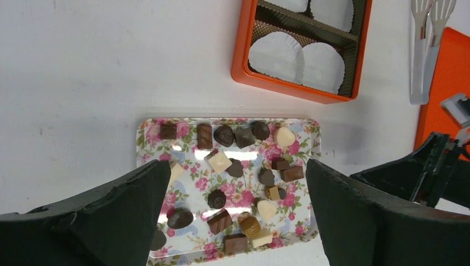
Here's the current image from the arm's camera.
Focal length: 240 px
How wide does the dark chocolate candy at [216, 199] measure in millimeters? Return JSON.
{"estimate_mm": 27}
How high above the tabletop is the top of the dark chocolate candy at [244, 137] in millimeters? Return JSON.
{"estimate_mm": 21}
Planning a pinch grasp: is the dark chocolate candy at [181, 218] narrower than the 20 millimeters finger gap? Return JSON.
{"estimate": false}
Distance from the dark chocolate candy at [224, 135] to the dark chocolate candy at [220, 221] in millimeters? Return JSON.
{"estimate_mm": 130}
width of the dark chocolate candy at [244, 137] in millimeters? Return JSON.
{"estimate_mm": 29}
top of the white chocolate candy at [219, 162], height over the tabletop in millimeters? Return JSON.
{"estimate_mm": 21}
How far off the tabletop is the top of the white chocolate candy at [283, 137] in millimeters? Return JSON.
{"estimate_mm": 18}
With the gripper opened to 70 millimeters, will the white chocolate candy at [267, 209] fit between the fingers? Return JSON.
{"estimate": true}
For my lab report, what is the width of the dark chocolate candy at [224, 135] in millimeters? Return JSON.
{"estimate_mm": 29}
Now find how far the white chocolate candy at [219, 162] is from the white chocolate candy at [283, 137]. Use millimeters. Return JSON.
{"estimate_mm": 113}
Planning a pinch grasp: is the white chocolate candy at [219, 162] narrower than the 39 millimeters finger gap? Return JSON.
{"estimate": true}
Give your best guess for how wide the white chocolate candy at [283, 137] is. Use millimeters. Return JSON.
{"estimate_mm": 34}
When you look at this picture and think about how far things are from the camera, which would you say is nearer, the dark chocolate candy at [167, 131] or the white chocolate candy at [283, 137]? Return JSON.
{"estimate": "dark chocolate candy"}
